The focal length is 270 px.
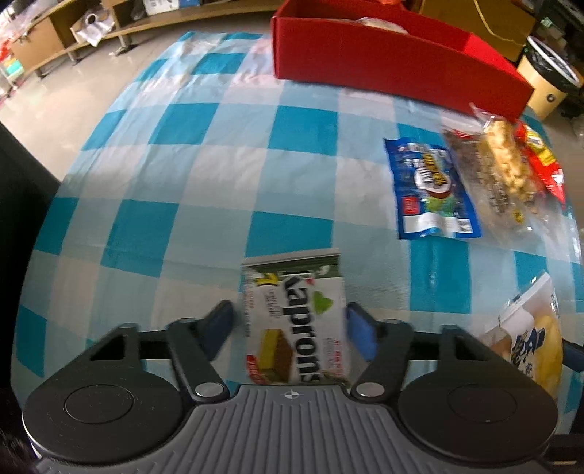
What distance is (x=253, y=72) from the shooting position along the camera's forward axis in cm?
25.1

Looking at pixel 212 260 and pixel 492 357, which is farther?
pixel 212 260

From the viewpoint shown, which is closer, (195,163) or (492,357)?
(492,357)

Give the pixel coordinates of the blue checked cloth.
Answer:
(204, 175)

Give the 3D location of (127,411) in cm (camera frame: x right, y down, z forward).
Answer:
(-3.9, 3.9, 4.7)

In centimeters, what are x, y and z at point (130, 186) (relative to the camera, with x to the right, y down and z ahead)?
(-13.4, -4.9, 19.6)

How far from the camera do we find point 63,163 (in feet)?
1.864

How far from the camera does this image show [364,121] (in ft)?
0.732

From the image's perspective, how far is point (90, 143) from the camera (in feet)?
0.716

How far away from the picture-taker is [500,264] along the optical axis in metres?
0.176

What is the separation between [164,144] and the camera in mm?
211

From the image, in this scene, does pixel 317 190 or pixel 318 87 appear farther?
pixel 318 87

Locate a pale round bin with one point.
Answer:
(548, 84)

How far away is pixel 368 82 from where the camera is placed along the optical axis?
0.230 metres

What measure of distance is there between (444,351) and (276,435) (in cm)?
5.6

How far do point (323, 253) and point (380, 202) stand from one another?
71 millimetres

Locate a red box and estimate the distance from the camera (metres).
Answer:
[394,62], 0.202 metres

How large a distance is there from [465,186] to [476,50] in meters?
0.284

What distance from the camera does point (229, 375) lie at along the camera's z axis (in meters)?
0.151

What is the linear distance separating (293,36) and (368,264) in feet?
0.676
